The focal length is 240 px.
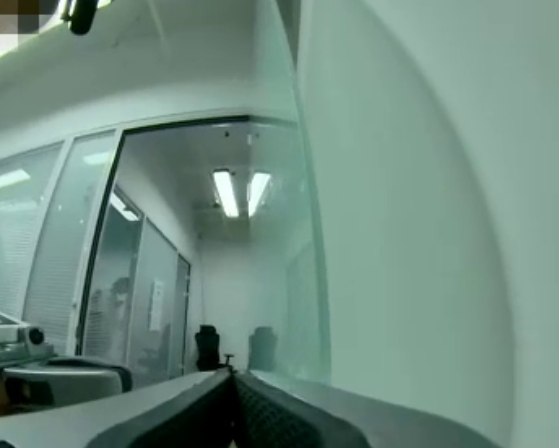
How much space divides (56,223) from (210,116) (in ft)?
3.75

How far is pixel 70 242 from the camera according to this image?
1.04 m

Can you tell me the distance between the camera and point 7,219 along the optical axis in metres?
1.07

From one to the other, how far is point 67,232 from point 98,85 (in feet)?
4.51

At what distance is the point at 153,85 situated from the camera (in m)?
1.53

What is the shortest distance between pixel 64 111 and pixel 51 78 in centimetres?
86.9

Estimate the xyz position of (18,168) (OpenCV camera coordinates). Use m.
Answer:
(-1.985, -0.503, 1.250)

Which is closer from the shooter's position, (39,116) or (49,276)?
(49,276)

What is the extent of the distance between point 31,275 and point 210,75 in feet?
5.73

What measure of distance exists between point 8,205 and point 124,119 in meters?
1.08

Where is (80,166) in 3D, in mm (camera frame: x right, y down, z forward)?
(-1249, -404, 1243)

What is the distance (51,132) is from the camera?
1.36 metres

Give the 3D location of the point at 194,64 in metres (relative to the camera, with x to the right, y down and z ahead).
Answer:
(-0.594, -1.232, 1.628)

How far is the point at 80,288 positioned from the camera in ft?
3.10

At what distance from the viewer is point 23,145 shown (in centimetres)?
131.6

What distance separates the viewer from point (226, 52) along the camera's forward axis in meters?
1.69

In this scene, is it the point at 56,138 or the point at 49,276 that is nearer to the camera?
the point at 49,276

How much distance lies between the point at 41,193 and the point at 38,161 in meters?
0.36

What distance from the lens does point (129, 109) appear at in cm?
142.7

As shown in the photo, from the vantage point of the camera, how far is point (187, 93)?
1482 millimetres
